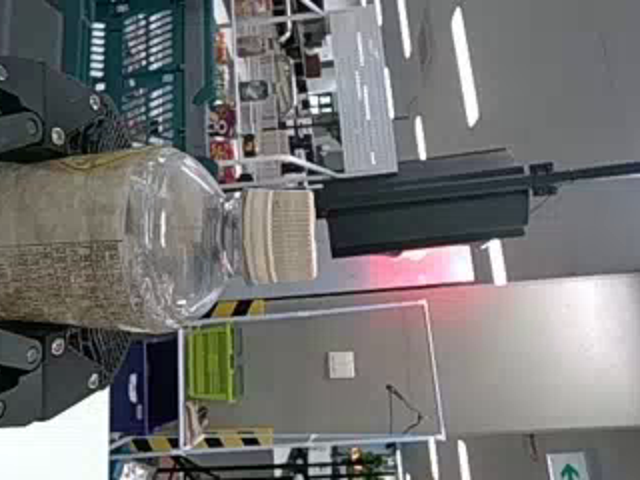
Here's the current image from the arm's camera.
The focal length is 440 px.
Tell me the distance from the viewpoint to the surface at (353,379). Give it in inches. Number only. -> 85.2
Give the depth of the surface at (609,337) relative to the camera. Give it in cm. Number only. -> 213.3
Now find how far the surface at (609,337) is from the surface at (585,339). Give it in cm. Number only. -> 10.8
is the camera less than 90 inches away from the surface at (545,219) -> nope
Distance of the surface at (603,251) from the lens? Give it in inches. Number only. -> 101.8
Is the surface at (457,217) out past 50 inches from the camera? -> yep
